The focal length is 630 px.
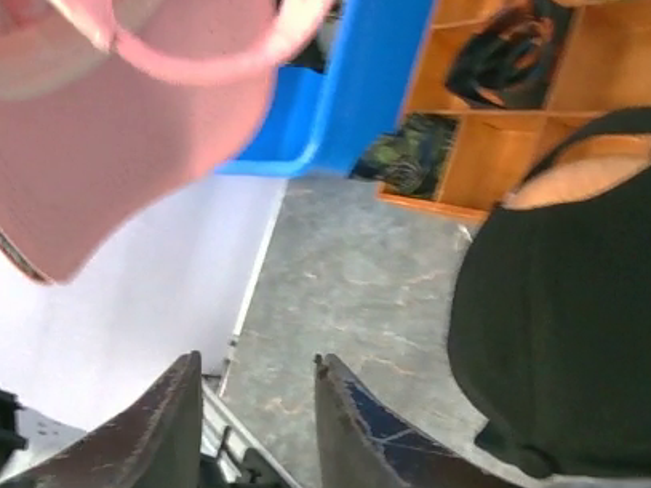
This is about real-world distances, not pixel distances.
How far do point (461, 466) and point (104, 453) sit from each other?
0.048m

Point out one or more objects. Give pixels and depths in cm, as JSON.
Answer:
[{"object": "black hat", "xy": [634, 300], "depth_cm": 22.8}, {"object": "pink hat", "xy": [75, 90], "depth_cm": 22.6}]

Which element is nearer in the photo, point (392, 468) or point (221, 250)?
point (392, 468)

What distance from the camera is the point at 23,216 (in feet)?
0.738

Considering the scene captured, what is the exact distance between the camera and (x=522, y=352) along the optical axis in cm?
24.7

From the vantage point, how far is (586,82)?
0.514 m

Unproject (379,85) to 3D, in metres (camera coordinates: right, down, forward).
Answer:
(0.053, -0.160, 0.659)

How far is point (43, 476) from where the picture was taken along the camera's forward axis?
7.2 centimetres

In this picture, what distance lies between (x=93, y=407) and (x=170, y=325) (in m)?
0.168

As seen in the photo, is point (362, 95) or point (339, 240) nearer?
point (362, 95)

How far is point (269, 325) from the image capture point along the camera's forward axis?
33.10 inches

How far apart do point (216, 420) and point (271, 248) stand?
26.5cm

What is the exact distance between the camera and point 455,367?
0.284 m

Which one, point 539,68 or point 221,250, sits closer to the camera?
point 539,68

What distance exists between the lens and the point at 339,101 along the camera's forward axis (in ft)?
2.058

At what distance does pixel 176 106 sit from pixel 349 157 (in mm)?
397

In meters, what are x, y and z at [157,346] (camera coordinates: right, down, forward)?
(-0.258, 0.157, 0.931)

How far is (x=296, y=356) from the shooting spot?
2.535 feet
